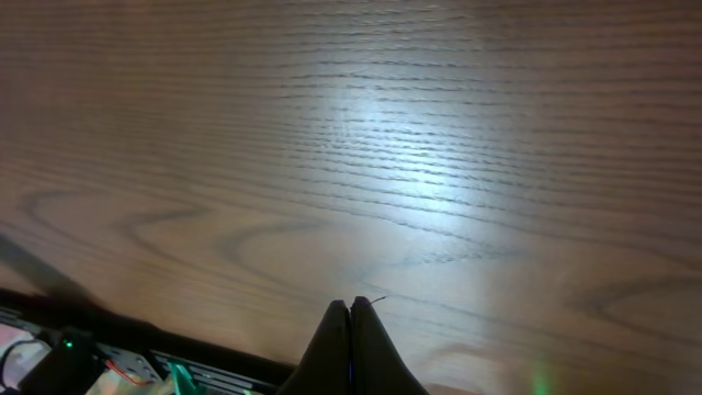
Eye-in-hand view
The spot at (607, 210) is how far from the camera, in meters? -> 0.160 m
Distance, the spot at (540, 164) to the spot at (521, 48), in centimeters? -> 5.1 cm
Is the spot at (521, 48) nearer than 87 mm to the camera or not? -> No
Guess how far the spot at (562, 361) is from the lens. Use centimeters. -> 23.1 cm
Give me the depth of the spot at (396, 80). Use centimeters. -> 15.3 cm
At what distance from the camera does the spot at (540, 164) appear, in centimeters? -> 15.6 cm
